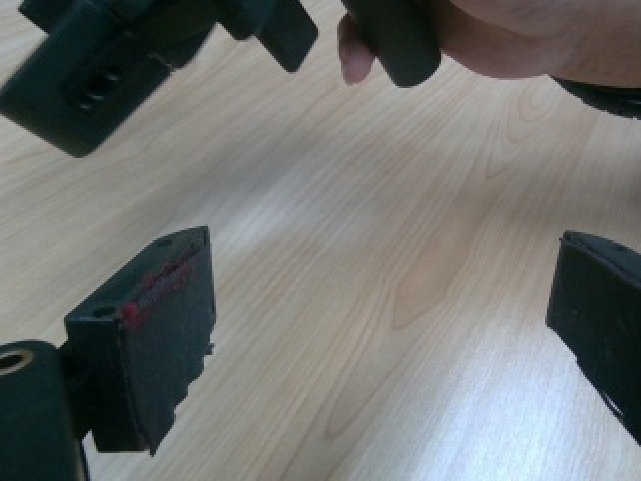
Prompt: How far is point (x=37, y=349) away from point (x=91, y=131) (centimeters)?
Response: 7.0 centimeters

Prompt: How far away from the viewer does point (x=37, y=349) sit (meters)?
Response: 0.066 meters

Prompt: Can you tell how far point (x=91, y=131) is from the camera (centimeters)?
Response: 11.7 centimeters

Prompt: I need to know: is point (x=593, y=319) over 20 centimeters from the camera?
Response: no

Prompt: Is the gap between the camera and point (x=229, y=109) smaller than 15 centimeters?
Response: no

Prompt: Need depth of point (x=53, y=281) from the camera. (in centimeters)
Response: 20.8 centimeters

